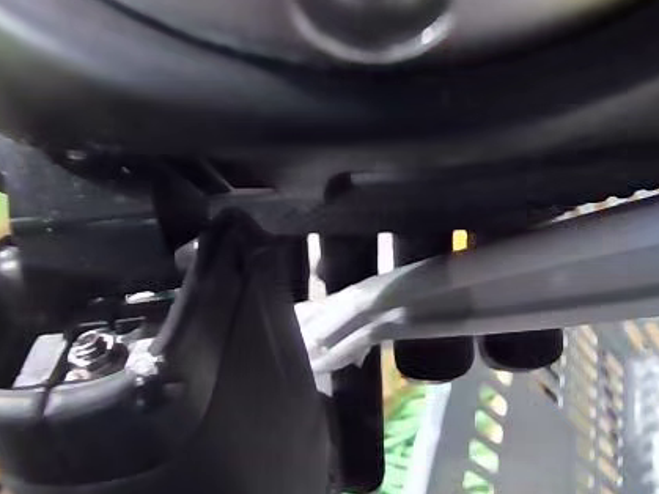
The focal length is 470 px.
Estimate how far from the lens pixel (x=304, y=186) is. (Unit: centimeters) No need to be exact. about 6 centimeters
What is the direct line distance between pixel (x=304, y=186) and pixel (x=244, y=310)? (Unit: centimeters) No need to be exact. about 2 centimeters
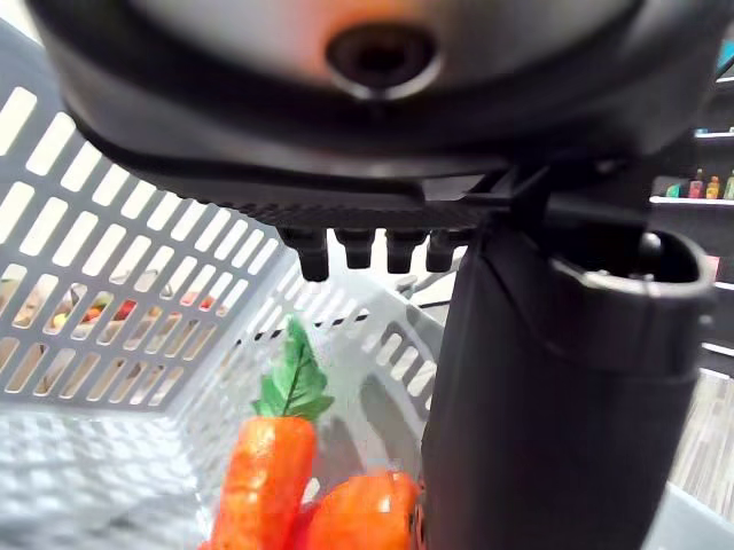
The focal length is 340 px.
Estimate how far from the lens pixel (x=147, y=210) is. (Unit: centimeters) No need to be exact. about 20 centimeters
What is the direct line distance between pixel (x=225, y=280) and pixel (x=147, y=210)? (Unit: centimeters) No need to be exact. about 7 centimeters
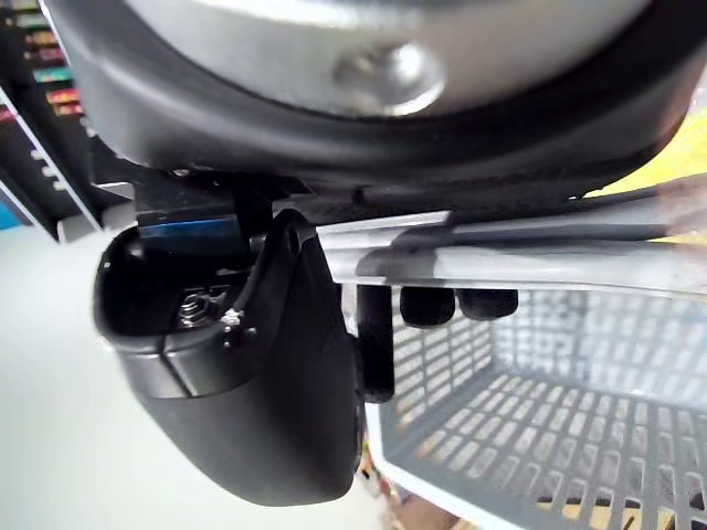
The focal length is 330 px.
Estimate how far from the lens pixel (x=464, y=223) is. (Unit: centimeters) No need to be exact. about 9 centimeters
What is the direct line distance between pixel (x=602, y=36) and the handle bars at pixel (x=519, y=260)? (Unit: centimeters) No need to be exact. about 4 centimeters
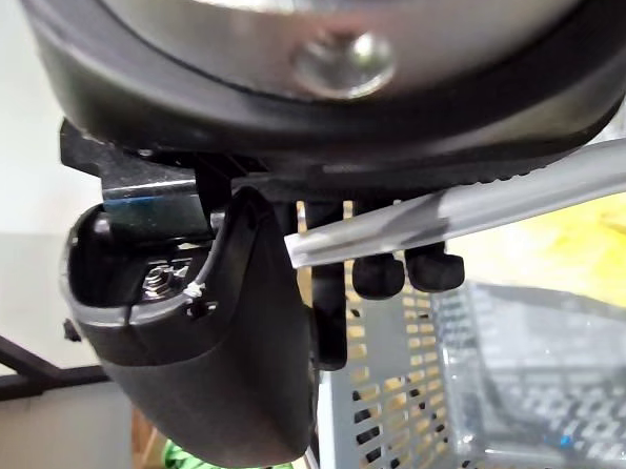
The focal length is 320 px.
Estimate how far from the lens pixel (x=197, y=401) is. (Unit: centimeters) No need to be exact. about 6 centimeters
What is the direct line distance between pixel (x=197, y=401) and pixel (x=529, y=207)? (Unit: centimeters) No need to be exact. about 9 centimeters
